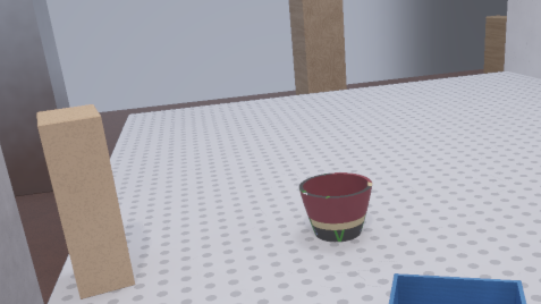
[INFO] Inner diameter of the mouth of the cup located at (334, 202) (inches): 2.2in
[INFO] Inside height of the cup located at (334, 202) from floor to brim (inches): 1.5in
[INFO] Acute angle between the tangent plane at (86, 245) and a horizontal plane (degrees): 90°
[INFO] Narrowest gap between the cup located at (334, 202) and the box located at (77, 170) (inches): 5.7in
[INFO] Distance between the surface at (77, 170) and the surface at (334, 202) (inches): 7.6in
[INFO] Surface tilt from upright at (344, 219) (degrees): 15°
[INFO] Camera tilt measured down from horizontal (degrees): 16°
